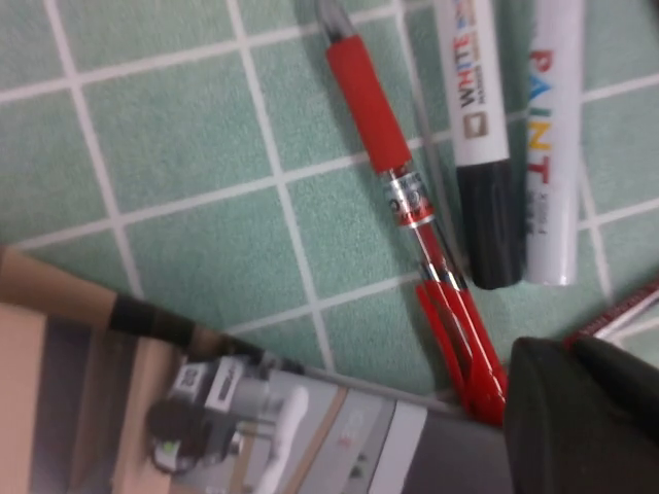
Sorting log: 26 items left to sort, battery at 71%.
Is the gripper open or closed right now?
Can't tell from this view
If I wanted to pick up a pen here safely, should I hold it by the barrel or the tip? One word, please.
Barrel
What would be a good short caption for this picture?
Pens and markers lie on a green surface with a white grid pattern.
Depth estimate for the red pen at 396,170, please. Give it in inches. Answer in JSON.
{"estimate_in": 6.8}
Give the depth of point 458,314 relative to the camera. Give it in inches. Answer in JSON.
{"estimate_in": 7.1}
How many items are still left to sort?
26 items
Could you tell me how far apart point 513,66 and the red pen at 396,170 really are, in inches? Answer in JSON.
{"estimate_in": 2.0}
